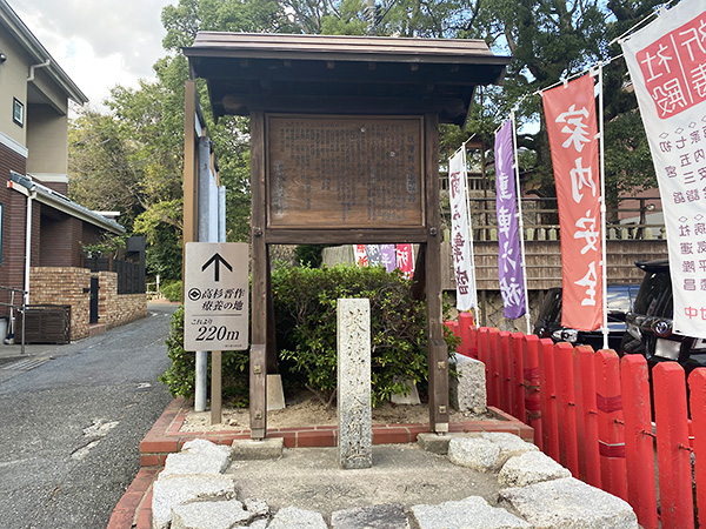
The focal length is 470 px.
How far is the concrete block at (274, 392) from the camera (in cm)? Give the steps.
Edges: (275, 374), (276, 411)
True size ~ 40.1 cm
Size in the image = sqrt((276 - 275)**2 + (411 - 374)**2) = 37 px
Distance from the camera = focal length * true size / size in the image = 470 * 40.1 / 37 = 509.4 cm
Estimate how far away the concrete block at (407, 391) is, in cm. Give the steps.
Edges: (390, 399), (420, 399)
True size ~ 33.2 cm
Size in the image = 420 - 390 = 30 px
Distance from the camera = focal length * true size / size in the image = 470 * 33.2 / 30 = 520.1 cm
